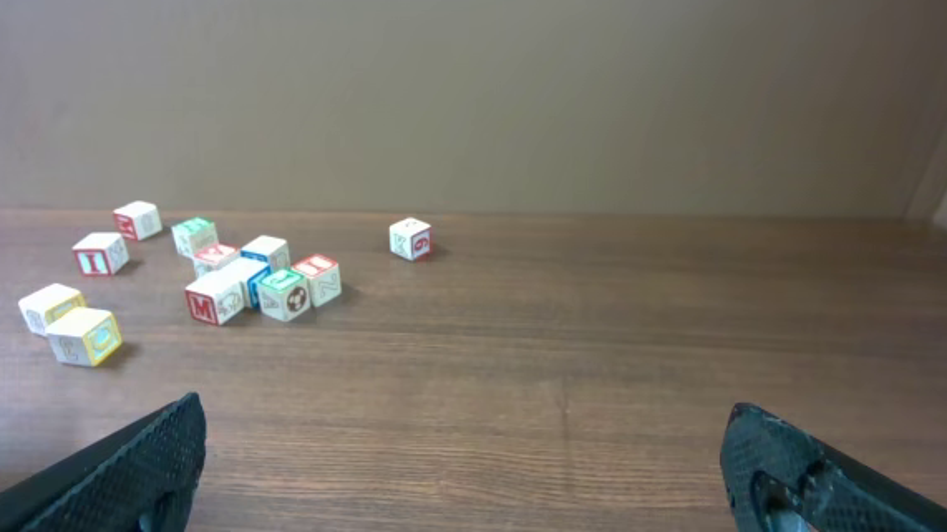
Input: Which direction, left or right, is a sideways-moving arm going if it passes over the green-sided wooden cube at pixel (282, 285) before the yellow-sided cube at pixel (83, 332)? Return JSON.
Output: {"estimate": "left"}
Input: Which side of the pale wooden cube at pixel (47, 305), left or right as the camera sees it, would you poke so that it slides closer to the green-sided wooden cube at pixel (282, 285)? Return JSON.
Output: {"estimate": "left"}
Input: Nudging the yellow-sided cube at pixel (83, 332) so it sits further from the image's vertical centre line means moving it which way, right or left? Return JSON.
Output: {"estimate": "left"}
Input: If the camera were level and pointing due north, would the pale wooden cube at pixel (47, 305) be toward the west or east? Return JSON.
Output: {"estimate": "west"}
